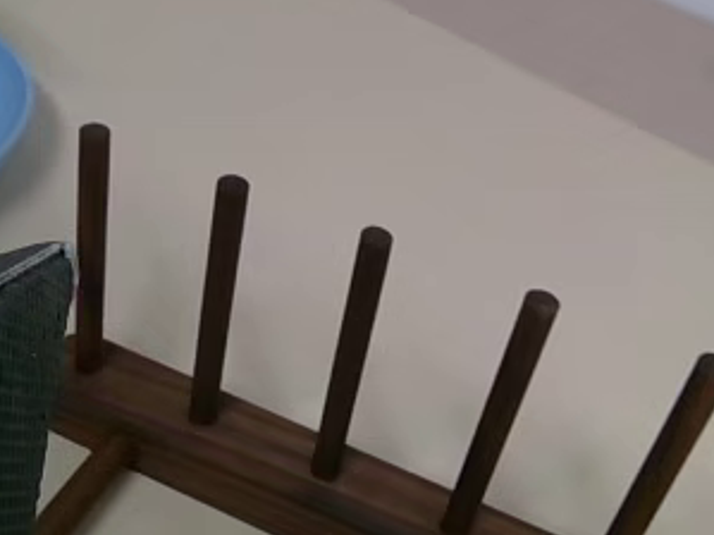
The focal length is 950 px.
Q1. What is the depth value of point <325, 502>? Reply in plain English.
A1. Point <325, 502> sits about 22.9 cm away.

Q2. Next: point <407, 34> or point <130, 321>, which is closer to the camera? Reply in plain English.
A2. It's point <130, 321>.

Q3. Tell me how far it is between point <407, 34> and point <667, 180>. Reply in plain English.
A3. About 16.7 cm, straight-line.

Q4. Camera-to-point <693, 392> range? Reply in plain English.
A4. It's about 17.7 cm away.

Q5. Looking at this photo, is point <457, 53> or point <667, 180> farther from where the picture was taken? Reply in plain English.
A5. Point <457, 53> is more distant.

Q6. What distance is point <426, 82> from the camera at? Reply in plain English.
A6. 46.9 cm.

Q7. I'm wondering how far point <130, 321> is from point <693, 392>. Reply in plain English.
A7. ~16.9 cm

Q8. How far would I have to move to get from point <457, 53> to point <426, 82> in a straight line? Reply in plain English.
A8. They're about 4.6 cm apart.

